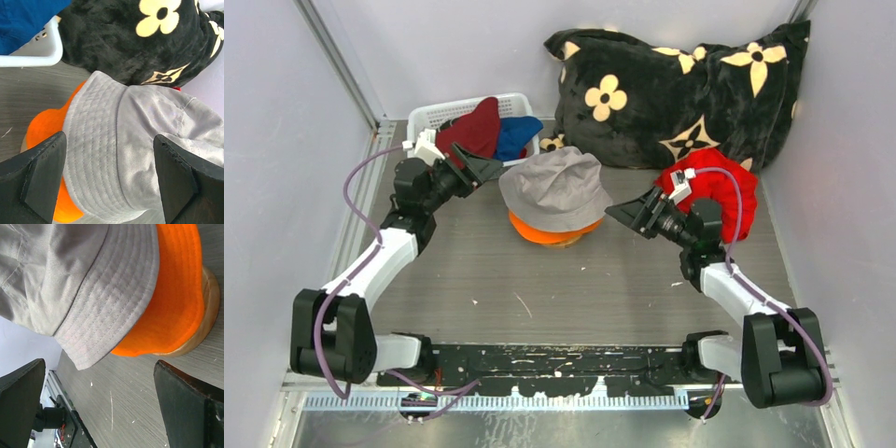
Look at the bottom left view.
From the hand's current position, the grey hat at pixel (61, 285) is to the left.
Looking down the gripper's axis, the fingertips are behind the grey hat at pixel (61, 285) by 5.2 cm.
